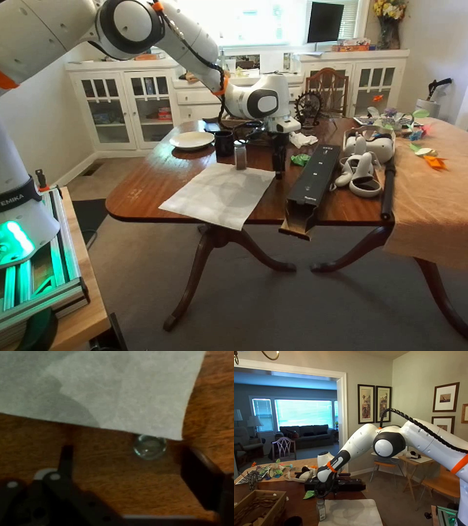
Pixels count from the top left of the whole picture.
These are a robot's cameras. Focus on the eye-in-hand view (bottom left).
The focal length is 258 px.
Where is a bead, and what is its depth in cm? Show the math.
Pixel: (149, 447)
Edges: (133, 445), (165, 450)
Span in the image = √((165 − 133)² + (450 − 445)²) = 32 px
True span ≈ 2.1 cm
Depth = focal length × true span / span in the image = 258 × 2.1 / 32 = 16.9 cm
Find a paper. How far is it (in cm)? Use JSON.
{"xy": [28, 361], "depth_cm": 14.3}
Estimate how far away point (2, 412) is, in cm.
15.8
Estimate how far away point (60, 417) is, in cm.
15.7
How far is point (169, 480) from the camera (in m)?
0.175
